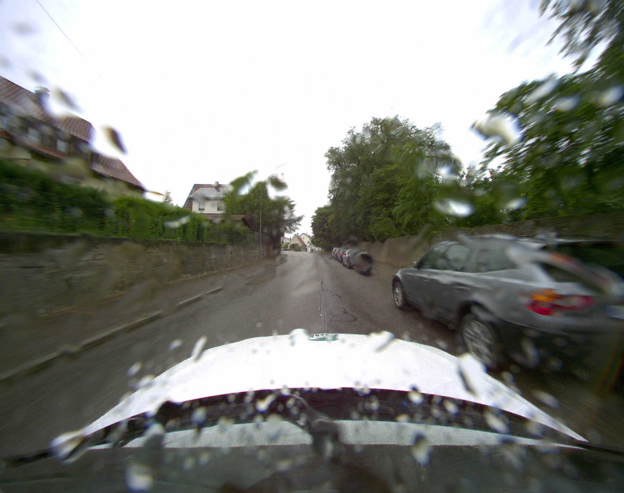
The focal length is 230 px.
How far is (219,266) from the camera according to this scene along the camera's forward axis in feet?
44.9

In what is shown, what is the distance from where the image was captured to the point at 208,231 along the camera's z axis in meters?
13.2

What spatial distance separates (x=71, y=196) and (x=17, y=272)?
2899mm

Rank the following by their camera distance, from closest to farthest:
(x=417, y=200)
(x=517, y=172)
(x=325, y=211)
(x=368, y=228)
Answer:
(x=517, y=172) < (x=417, y=200) < (x=368, y=228) < (x=325, y=211)

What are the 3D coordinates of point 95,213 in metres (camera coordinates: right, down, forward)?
(-6.90, -0.98, 7.31)

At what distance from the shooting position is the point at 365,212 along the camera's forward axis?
2496 centimetres

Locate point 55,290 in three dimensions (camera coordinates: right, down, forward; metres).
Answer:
(-5.74, 0.99, 5.14)

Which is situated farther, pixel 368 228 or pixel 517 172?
pixel 368 228

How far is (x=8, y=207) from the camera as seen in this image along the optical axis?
5260mm

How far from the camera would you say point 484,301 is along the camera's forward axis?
2769 millimetres

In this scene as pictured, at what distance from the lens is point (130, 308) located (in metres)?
5.84

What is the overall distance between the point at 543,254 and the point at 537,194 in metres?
4.65

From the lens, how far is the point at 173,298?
274 inches

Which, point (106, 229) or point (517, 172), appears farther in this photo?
point (106, 229)

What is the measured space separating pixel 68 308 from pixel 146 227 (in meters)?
3.64

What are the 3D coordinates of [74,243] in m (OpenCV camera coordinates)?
(-5.77, -0.04, 5.55)

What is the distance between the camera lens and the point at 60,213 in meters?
6.21

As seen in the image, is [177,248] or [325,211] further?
[325,211]

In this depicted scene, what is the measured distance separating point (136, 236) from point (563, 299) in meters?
10.1

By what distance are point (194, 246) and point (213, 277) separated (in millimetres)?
1701

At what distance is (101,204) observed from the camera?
7.33 metres

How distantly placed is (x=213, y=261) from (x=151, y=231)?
186 inches

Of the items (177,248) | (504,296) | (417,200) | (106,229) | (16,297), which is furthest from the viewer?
(417,200)
